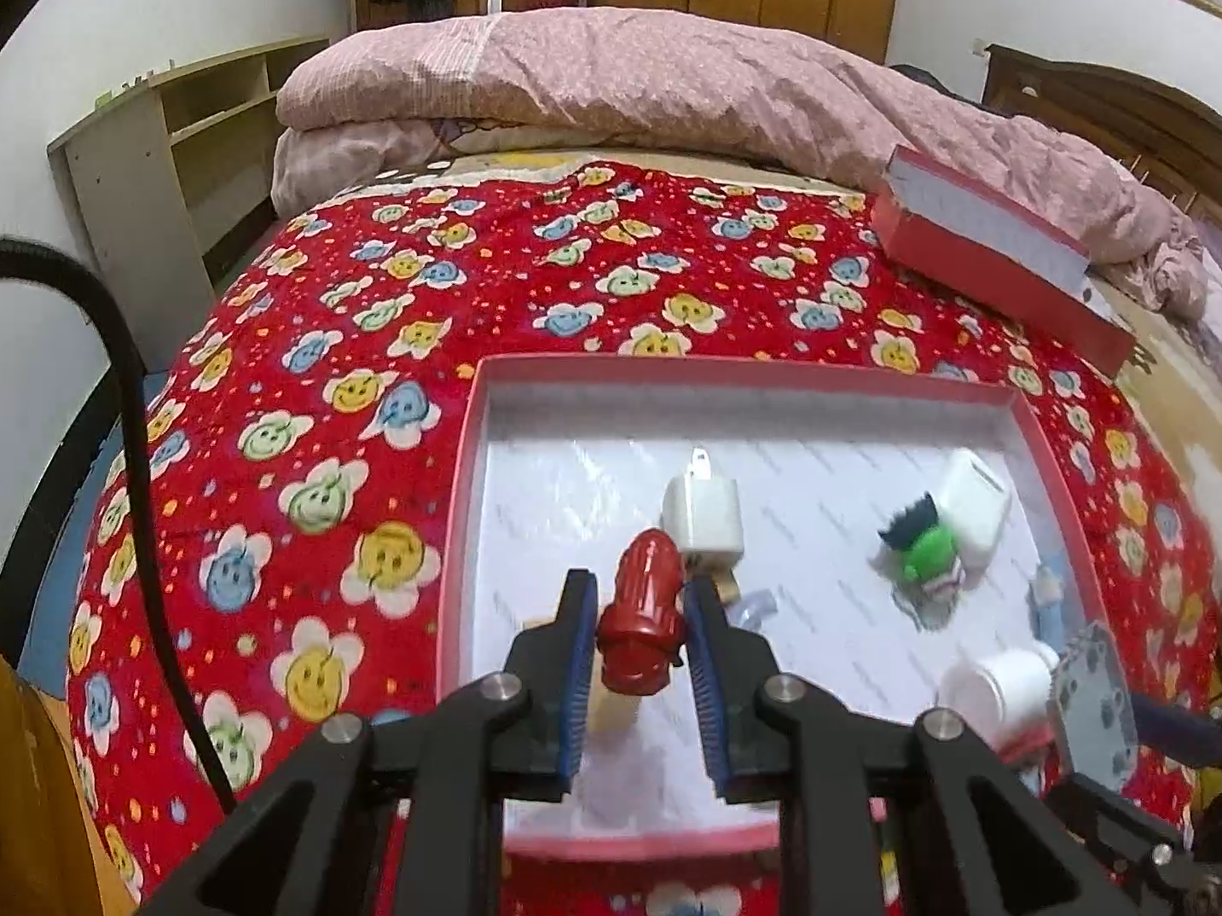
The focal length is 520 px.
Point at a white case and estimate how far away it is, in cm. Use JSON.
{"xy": [978, 498], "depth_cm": 19.9}
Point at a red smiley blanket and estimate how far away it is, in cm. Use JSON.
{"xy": [333, 400], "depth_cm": 22.9}
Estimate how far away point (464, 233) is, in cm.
36.3
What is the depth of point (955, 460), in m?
0.21
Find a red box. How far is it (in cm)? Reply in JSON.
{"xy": [458, 519], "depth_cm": 16.4}
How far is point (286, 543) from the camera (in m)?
0.17
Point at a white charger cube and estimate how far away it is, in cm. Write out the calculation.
Position in the image: (703, 511)
Edges: (662, 515), (738, 505)
Size in pixels = √((738 - 662)² + (515 - 505)²) = 77 px
Physical size ≈ 2.7 cm
Depth = focal length · physical size / size in pixels = 520 · 2.7 / 77 = 18.2 cm
